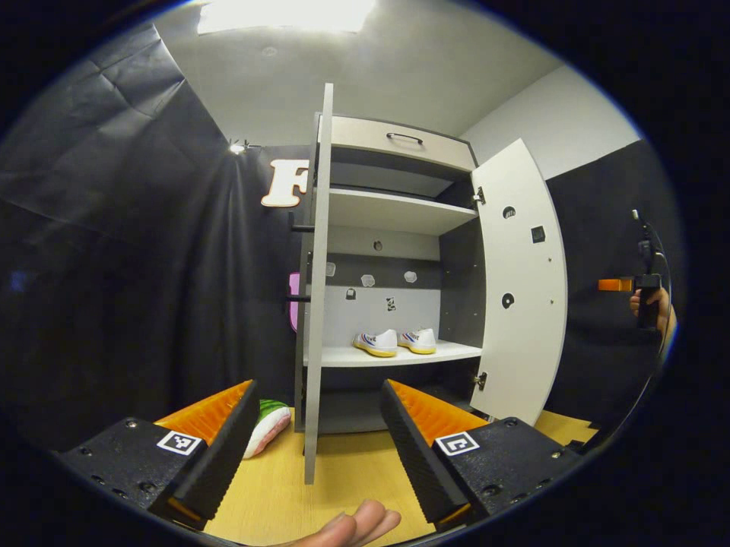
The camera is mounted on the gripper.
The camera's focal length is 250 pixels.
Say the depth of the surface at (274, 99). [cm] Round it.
145
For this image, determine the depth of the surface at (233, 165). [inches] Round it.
37
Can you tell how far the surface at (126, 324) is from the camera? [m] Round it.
0.34
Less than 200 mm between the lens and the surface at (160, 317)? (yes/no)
no
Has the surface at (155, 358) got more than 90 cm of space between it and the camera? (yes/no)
no
